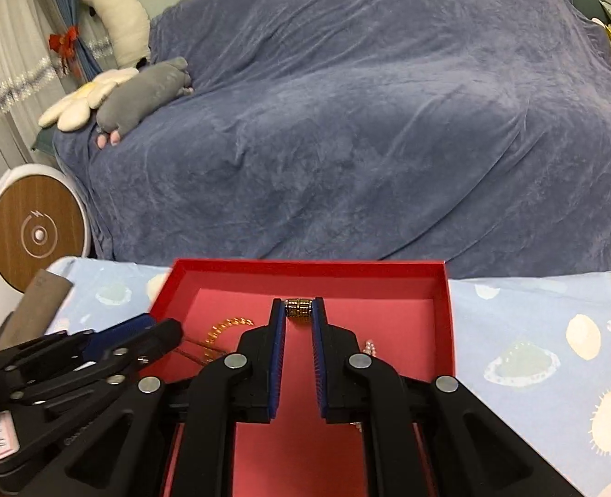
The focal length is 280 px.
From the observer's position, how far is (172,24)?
0.936 m

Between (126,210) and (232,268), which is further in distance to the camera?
(126,210)

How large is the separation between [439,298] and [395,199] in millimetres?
454

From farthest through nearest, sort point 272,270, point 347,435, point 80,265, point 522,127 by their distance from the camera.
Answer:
point 522,127 → point 80,265 → point 272,270 → point 347,435

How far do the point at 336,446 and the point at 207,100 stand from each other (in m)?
0.956

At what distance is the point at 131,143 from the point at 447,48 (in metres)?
1.070

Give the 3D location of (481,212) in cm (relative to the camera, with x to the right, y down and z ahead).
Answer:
(41.1, -7.7, 56.4)

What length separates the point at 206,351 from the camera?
23.5 centimetres

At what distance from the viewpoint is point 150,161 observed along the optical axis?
2.394 ft

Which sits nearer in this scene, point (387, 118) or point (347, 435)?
point (347, 435)

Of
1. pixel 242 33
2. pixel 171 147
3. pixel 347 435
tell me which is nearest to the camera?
pixel 347 435

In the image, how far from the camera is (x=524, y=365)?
0.522 feet

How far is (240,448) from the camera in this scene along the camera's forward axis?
17.3 centimetres

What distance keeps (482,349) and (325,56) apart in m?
0.908

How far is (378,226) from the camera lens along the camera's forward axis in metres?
0.656

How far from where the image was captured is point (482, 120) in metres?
0.473

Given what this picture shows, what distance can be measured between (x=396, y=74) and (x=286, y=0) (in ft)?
1.816

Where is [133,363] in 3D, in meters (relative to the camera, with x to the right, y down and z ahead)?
(-0.082, 0.057, 0.110)

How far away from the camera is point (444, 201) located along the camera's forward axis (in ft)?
1.898

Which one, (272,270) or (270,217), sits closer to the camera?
(272,270)

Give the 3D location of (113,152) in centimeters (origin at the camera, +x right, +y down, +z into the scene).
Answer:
(-67.1, -32.6, 78.4)

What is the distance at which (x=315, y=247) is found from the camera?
2.427 ft

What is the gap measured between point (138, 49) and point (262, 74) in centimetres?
92.9
